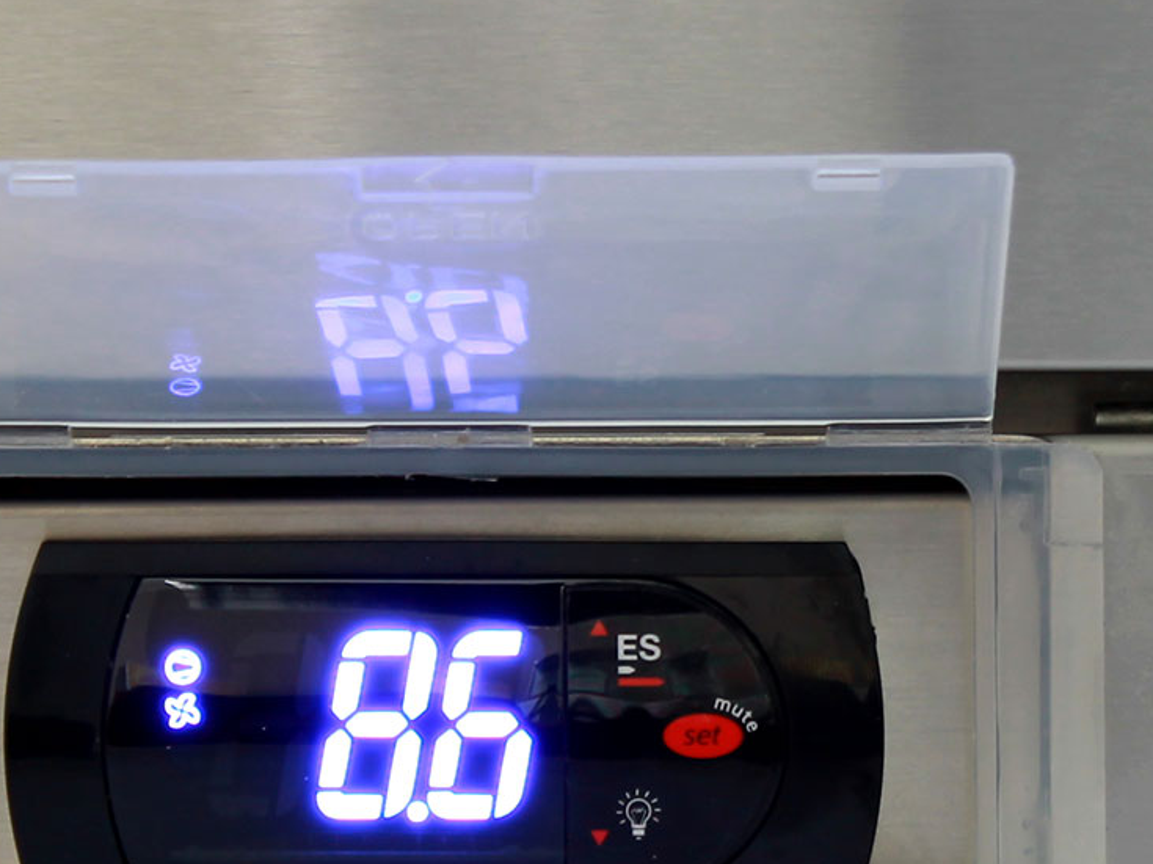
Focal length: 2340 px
Query: What's the z-distance of the surface at column 463, row 482 from the camera?
Result: 0.226 m
Query: Tell me the distance between the camera and the blue led display at pixel column 402, row 736.
Result: 0.215 m
Query: How far into the scene is the clear plastic cover flap at pixel column 449, row 290, counting from the camera?
Result: 0.212 m
Query: How far from the camera would you say the surface at column 556, row 308 is?
Result: 0.214 m
Query: For this image, determine the depth of the digital temperature controller at pixel column 441, row 717.
Result: 0.215 m
